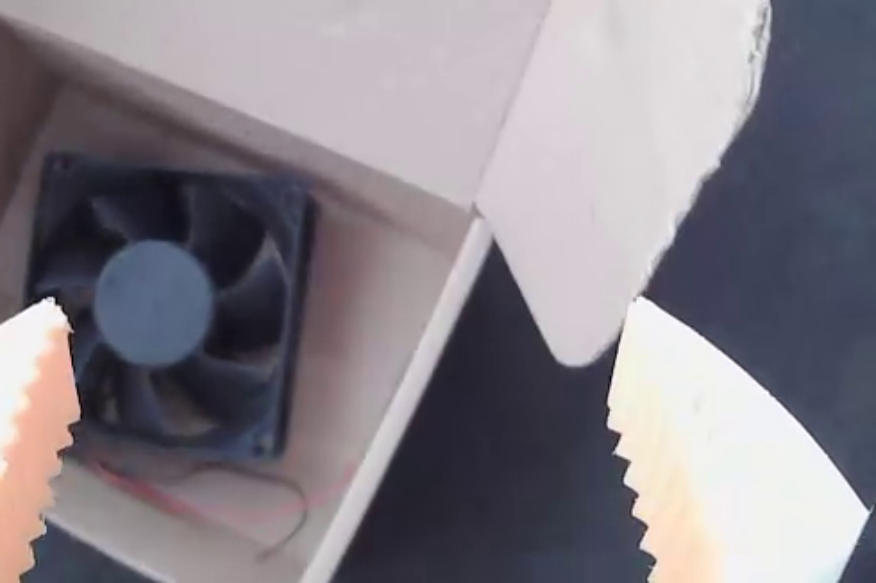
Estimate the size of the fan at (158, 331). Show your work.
Real size ~ 9.4 cm
Endpoints: (145, 441), (179, 173)
Size in the image = sqrt((179 - 145)**2 + (441 - 173)**2) = 270 px
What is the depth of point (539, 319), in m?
0.20
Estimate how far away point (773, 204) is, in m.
0.34
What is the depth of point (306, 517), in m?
0.33
